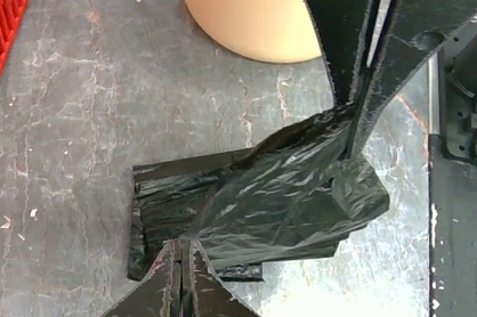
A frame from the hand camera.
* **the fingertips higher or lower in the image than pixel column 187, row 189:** Lower
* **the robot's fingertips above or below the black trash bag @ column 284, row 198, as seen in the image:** Below
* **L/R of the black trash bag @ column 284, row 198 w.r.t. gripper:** Right
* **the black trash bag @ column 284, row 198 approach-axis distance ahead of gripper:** 1.2 in
